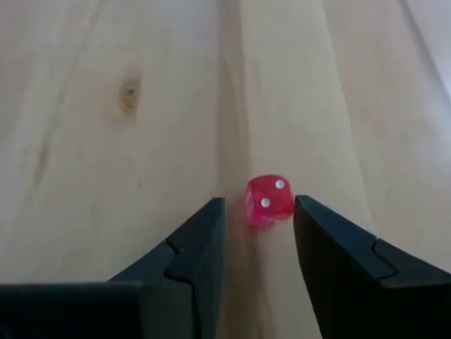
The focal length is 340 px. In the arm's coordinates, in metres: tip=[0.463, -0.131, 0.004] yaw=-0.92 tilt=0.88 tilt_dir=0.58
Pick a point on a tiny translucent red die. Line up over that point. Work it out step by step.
Tiny translucent red die: pixel (269, 202)
Going straight down, the gripper lands at: (266, 215)
Offset right in the image ≈ 0.000 m
Offset up in the image ≈ 0.004 m
Image right, in the arm's axes = (cos(yaw), sin(yaw)) = (cos(-0.92), sin(-0.92)) = (0.606, -0.796)
Image up, in the arm's axes = (-sin(yaw), cos(yaw)) = (0.796, 0.606)
Move = offset right * image right + offset up * image up = 0.000 * (0.606, -0.796) + 0.004 * (0.796, 0.606) = (0.003, 0.002) m
New position = tip + move = (0.463, -0.131) + (0.003, 0.002) = (0.466, -0.129) m
Distance to move = sqrt(0.003^2 + 0.002^2) = 0.004 m
Lined up already (within 0.02 m)? 0.004 < 0.02, so yes
